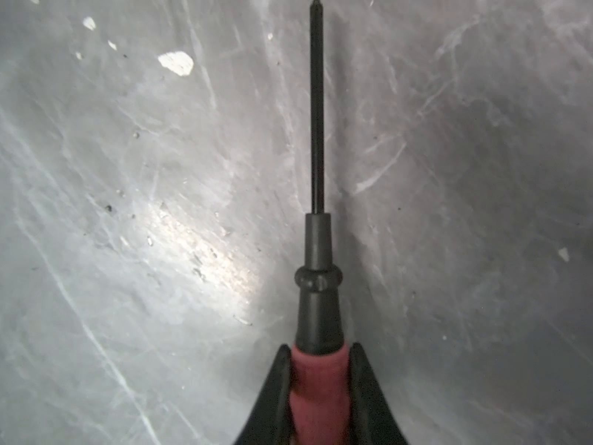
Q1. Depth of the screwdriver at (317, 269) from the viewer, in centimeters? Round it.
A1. I'd estimate 9 cm.

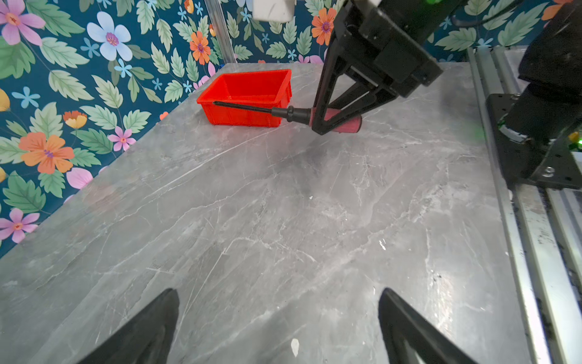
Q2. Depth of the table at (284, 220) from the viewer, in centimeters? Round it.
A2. I'd estimate 31 cm.

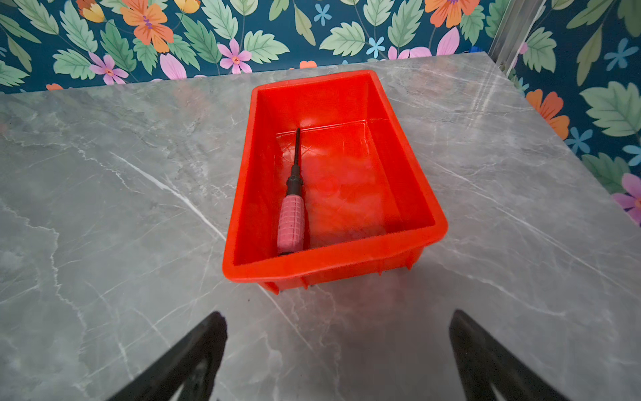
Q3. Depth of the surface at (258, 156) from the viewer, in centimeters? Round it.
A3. I'd estimate 20 cm.

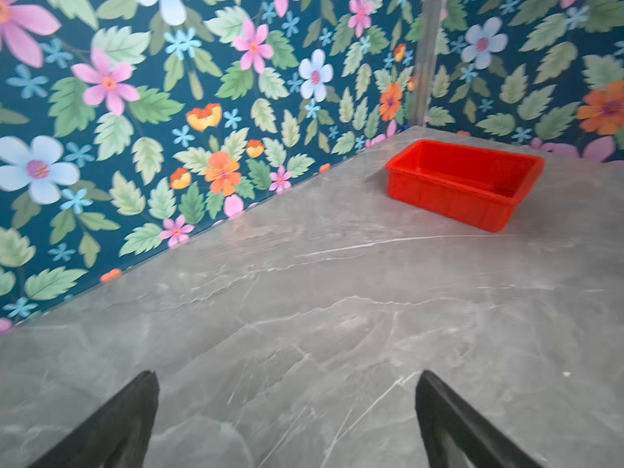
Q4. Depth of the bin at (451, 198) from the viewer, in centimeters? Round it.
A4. I'd estimate 42 cm.

